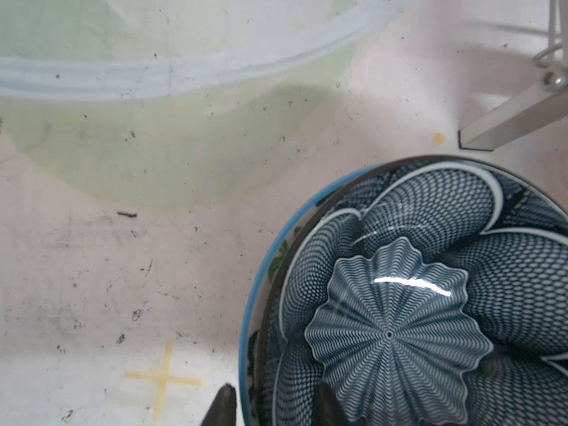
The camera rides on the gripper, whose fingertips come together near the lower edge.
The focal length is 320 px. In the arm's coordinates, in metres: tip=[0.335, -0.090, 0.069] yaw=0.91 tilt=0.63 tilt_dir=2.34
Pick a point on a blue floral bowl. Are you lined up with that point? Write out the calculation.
Blue floral bowl: pixel (433, 297)
Going straight down, the gripper lands at: (273, 408)
Error right in the image ≈ 0.066 m
Error up in the image ≈ 0.028 m
Image right, in the arm's axes = (cos(yaw), sin(yaw)) = (cos(0.91), sin(0.91)) = (0.614, 0.790)
Image up, in the arm's axes = (-sin(yaw), cos(yaw)) = (-0.790, 0.614)
Move = error right × image right + error up × image up = 0.066 × (0.614, 0.790) + 0.028 × (-0.790, 0.614) = (0.018, 0.069) m
Goal = tip + move = (0.335, -0.090) + (0.018, 0.069) = (0.353, -0.021) m
Length of the move = √(0.018² + 0.069²) = 0.071 m
Lined up (within 0.02 m)? 0.071 ≥ 0.02, so no
